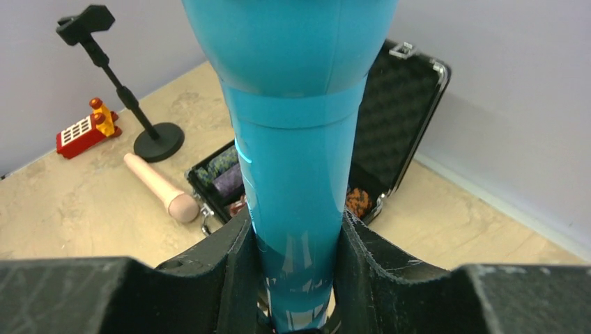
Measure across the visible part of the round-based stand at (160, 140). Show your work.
Physical span: about 10.1 cm
Endpoints: (138, 155), (180, 129)
Span in the image = sqrt((180 - 138)^2 + (155 - 129)^2) = 49 px
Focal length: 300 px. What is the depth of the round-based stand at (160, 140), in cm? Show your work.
Distance = focal length * physical span / span in the image = 300 * 10.1 / 49 = 61.8 cm
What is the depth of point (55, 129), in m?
0.731
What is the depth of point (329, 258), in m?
0.112
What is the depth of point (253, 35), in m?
0.054
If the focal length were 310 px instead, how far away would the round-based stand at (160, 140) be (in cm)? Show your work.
Distance = focal length * physical span / span in the image = 310 * 10.1 / 49 = 63.9 cm
